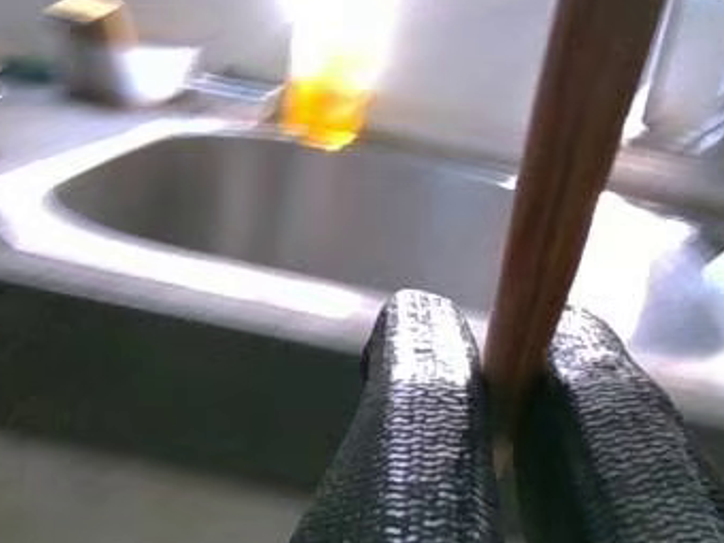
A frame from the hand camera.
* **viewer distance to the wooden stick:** 6.3 cm.
